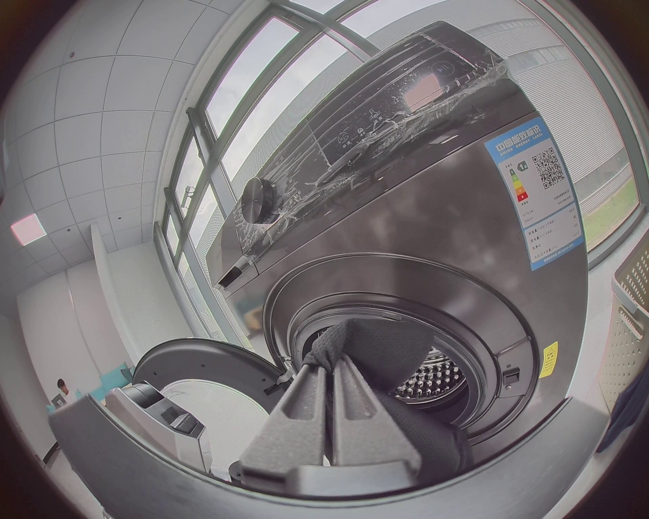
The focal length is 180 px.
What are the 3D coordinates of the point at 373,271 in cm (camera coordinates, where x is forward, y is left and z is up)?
(17.7, -5.0, -1.3)

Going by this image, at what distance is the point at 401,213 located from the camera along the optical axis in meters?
0.140

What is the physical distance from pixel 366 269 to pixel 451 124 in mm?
151

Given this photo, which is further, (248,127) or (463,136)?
(248,127)

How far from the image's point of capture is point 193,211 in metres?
1.905

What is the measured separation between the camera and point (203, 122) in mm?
1378

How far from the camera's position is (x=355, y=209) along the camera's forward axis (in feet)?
0.520

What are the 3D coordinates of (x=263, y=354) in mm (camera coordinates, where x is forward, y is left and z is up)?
(382, 149, -232)

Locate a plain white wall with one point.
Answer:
(48, 325)

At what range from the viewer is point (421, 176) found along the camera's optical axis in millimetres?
121

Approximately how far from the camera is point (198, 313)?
264.0 cm

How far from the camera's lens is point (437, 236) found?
0.427 ft

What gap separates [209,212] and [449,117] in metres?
2.225

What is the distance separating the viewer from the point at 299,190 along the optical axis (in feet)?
0.576

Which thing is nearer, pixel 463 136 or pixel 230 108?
pixel 463 136

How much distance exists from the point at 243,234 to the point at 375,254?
19.7 cm

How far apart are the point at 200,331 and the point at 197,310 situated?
461 mm

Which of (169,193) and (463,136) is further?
(169,193)

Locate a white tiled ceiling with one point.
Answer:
(101, 88)
